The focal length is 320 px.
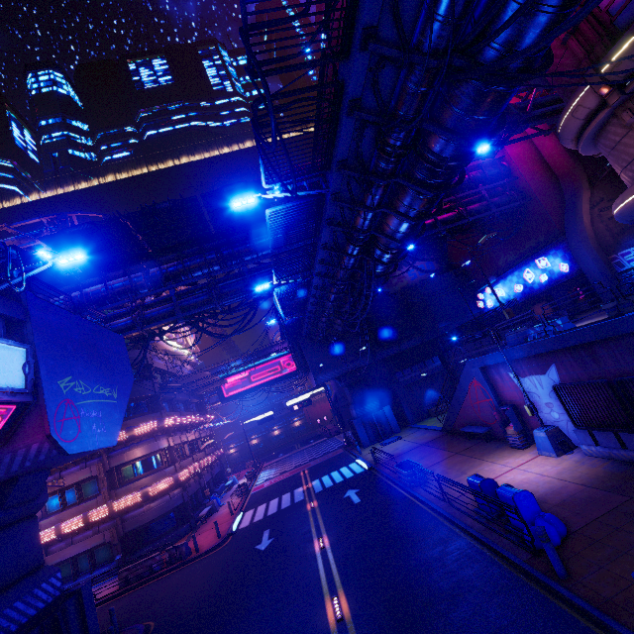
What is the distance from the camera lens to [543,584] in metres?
7.59

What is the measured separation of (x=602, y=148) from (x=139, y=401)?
34.9m

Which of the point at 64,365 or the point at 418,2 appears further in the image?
the point at 64,365

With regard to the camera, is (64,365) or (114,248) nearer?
(64,365)

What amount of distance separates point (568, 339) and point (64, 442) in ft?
60.6

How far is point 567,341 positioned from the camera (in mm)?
11867

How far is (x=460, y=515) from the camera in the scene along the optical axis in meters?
11.8

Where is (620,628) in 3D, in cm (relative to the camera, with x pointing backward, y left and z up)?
(-584, -560, -574)

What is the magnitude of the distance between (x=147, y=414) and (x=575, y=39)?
35.4m

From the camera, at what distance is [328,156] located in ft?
31.6

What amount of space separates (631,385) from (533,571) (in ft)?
22.8

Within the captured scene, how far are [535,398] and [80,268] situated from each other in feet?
86.1

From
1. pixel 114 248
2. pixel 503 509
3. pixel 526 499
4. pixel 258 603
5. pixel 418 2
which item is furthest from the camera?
pixel 114 248

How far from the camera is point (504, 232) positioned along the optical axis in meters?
29.5

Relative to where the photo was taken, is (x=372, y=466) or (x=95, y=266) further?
(x=372, y=466)

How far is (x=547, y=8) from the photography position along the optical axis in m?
5.43

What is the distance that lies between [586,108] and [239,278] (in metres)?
20.4

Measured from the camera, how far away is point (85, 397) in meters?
13.1

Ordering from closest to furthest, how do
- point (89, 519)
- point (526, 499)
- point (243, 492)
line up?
point (526, 499) < point (89, 519) < point (243, 492)

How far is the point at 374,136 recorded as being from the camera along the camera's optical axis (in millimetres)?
9289

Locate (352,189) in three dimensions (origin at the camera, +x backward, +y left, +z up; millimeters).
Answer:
(-11391, -1264, 4574)

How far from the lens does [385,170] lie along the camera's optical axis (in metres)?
9.51

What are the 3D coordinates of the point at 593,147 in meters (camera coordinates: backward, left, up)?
(-15.70, -13.72, 8.42)
